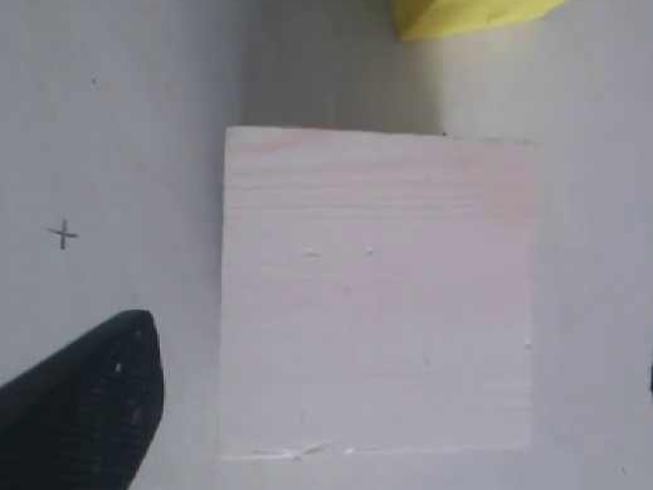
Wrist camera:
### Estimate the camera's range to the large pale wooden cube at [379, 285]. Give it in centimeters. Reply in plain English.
From the lens, the large pale wooden cube at [379, 285] is about 16.2 centimeters away.

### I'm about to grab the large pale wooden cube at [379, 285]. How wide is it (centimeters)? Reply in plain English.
The breadth of the large pale wooden cube at [379, 285] is about 8.1 centimeters.

